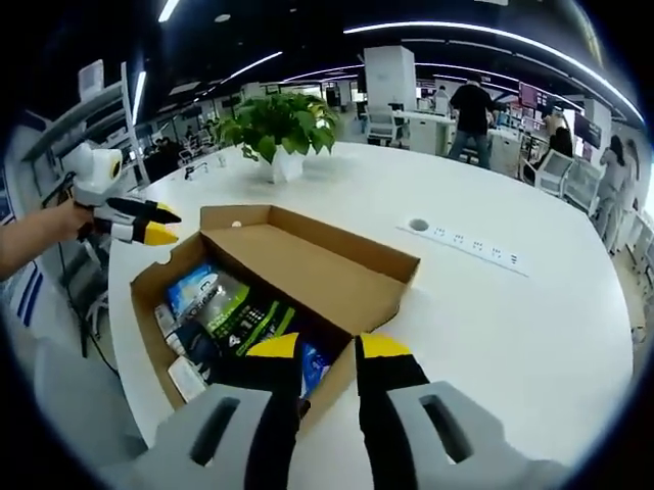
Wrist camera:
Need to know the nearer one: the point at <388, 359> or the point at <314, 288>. the point at <388, 359>
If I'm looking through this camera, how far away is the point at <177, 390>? 12.9 centimetres
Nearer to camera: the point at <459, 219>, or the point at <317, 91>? the point at <459, 219>
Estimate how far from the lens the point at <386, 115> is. 271.7 centimetres
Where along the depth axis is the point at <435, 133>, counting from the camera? 241.3 centimetres
